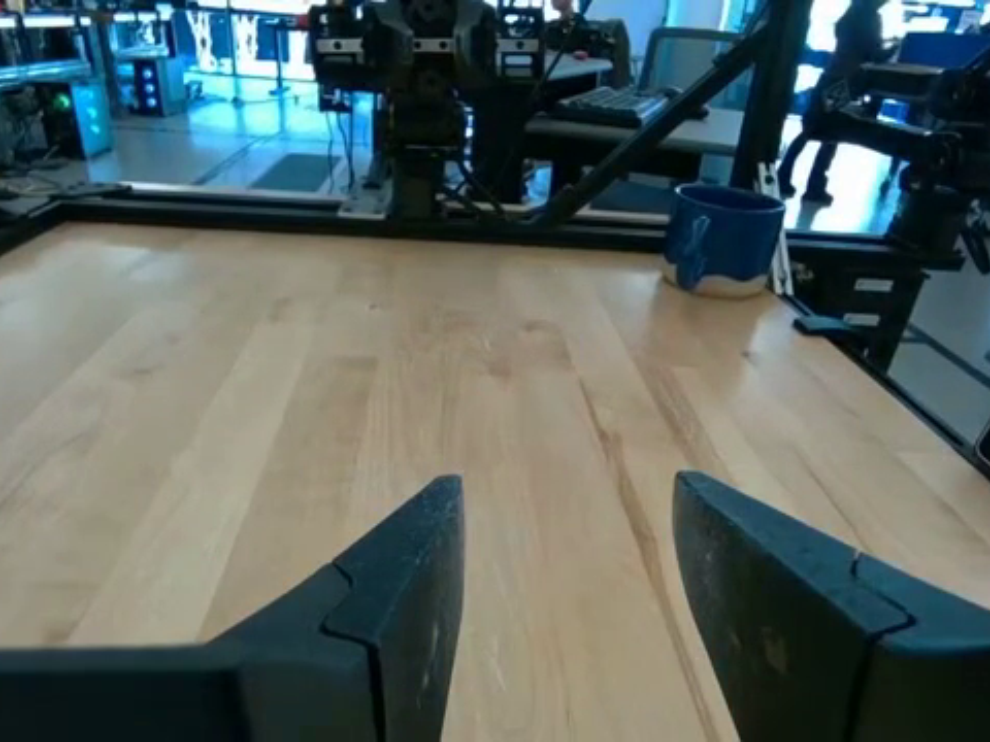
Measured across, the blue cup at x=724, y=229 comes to 98 mm.
